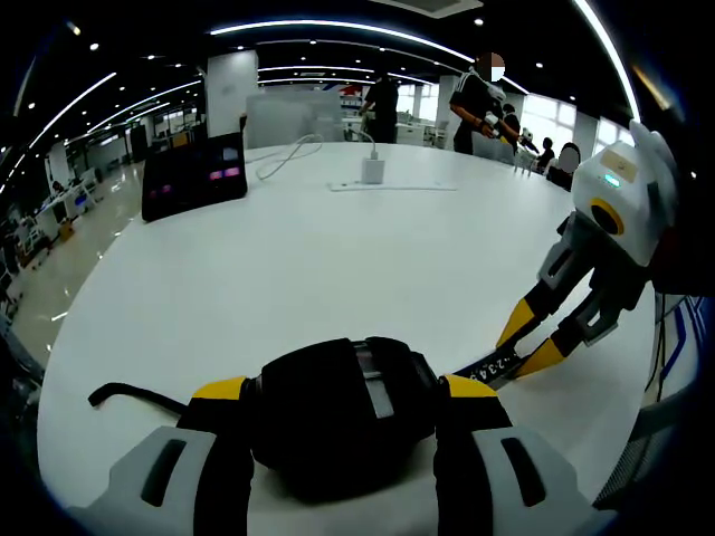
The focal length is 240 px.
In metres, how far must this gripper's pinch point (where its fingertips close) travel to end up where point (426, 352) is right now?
0.086

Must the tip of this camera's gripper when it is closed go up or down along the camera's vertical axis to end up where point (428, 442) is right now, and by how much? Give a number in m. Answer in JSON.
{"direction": "down", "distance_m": 0.054}

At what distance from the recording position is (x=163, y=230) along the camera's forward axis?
312 mm

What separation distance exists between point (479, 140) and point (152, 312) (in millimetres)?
1626

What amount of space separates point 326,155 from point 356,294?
2.088 feet

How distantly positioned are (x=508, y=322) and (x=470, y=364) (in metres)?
0.052

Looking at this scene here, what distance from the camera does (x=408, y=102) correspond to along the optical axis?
508.4 centimetres

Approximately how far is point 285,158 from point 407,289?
2.111 feet

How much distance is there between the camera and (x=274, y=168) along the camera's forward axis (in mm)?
582

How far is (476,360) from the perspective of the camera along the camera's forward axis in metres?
0.171

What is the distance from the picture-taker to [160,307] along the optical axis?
7.39 inches

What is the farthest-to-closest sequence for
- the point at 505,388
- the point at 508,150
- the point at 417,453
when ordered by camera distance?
the point at 508,150, the point at 505,388, the point at 417,453

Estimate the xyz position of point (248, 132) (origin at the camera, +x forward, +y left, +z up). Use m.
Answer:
(0.839, 0.455, 0.615)

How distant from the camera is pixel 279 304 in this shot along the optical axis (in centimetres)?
21.0

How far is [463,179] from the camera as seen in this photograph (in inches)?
24.69

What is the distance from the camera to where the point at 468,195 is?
496 mm

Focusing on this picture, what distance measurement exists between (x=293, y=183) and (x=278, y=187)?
3.5 cm

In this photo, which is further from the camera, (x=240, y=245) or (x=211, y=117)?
(x=211, y=117)

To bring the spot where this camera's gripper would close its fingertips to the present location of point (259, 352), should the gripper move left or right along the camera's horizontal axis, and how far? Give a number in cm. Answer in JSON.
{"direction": "left", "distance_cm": 7.6}

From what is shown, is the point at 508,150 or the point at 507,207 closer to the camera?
the point at 507,207

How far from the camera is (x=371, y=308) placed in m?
0.214

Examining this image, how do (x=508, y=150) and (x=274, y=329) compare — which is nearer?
(x=274, y=329)

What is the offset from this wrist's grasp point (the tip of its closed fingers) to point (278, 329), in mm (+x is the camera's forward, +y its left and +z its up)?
(72, 65, 10)

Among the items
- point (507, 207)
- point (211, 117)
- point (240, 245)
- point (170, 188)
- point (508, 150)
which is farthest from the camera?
point (211, 117)

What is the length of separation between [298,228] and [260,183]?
9.62 inches

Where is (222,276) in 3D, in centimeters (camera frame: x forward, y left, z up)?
(23.3, 14.2, -0.5)

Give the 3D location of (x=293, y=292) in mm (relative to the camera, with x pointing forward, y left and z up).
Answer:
(224, 57, -20)
